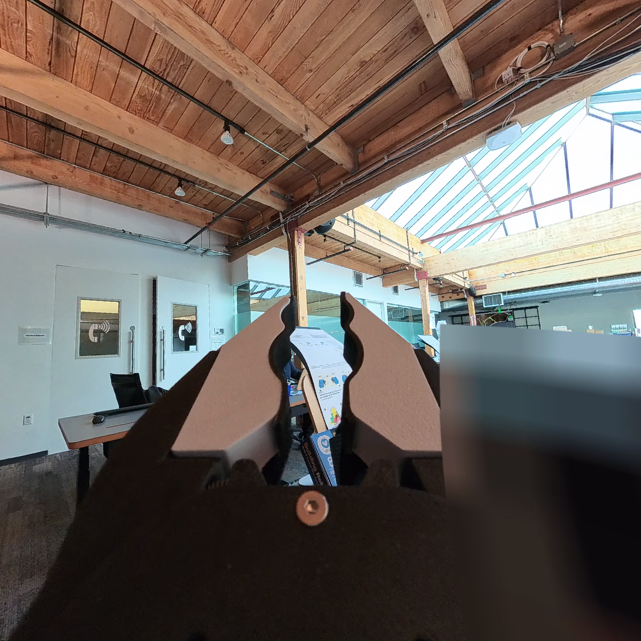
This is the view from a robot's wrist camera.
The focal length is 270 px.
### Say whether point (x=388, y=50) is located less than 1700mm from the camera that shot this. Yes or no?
No.

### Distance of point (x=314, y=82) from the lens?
Depth: 239cm.

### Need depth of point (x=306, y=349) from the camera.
About 84cm from the camera.

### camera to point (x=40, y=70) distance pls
Looks like 212cm.

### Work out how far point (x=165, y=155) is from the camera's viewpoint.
It's about 276cm away.

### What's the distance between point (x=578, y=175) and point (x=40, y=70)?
Estimated: 697cm.

